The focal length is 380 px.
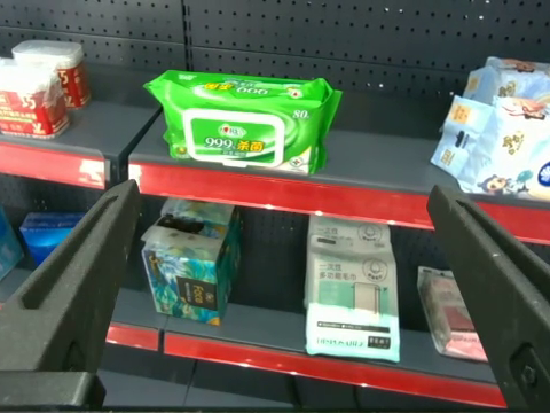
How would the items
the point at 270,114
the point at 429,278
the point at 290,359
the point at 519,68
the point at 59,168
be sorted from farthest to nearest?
1. the point at 429,278
2. the point at 290,359
3. the point at 519,68
4. the point at 59,168
5. the point at 270,114

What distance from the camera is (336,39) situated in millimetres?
627

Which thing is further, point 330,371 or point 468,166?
point 330,371

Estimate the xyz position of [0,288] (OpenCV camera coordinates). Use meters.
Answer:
(-0.544, 0.162, 0.715)

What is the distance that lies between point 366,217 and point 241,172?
0.162 meters

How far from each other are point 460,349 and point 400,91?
1.609 ft

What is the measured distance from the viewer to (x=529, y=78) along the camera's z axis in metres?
0.507

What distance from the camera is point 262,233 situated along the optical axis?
2.970 ft

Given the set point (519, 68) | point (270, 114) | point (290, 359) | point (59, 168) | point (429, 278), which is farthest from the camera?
point (429, 278)

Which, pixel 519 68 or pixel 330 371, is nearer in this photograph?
pixel 519 68

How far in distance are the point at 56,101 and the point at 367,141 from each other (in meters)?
0.418

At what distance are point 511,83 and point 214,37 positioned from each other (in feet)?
1.486

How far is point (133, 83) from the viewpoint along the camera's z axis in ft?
2.084

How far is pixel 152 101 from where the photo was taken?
58.5 cm

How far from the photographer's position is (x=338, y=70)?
65.7cm

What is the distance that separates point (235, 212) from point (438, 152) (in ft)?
1.289

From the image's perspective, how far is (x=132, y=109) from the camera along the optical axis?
1.828 feet

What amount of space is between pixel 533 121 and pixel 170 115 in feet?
1.285

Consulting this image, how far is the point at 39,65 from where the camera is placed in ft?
1.463

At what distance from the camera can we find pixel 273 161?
1.463 ft

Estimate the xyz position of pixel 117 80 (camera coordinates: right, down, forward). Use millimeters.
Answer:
(-271, -216, 638)

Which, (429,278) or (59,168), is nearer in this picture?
(59,168)

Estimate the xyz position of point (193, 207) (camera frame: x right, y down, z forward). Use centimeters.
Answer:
(-15.6, 0.1, 71.1)
